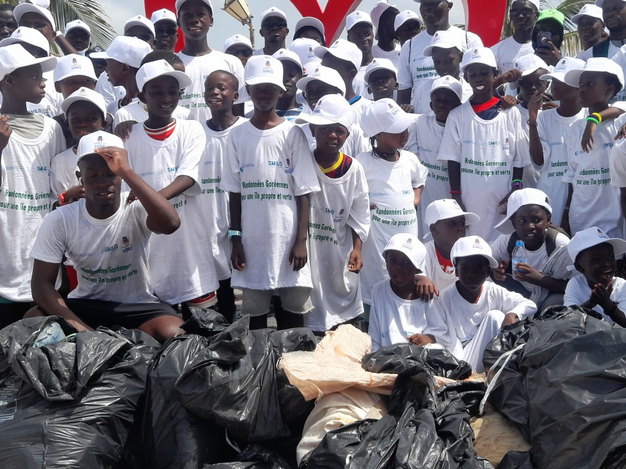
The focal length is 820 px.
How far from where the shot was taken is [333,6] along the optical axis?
9.38 m

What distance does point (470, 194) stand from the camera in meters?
5.50

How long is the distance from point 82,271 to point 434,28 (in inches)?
151

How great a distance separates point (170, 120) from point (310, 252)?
3.82 feet

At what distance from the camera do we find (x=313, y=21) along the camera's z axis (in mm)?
8237

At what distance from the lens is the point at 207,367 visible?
356cm

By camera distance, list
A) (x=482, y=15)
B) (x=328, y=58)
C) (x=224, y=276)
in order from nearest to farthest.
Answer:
(x=224, y=276) < (x=328, y=58) < (x=482, y=15)

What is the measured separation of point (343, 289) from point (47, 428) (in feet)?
6.96

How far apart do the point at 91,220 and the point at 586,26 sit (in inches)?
161

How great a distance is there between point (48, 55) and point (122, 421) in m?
3.41

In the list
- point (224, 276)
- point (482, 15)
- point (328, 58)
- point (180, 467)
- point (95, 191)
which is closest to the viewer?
point (180, 467)

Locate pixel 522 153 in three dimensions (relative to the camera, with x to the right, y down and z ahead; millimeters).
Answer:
(1435, -559, 5515)

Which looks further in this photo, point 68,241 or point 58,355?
point 68,241

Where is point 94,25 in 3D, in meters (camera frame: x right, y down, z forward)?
(-4.19, -4.01, 15.60)

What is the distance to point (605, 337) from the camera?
120 inches

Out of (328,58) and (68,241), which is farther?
(328,58)

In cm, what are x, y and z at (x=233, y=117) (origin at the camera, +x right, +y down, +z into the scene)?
(-51, -75, 525)

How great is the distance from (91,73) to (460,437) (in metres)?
3.24

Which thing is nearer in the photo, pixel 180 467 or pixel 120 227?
pixel 180 467

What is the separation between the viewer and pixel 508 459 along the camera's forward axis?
11.0ft

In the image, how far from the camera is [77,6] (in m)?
15.5

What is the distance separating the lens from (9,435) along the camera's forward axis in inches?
140

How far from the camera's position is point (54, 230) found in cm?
434
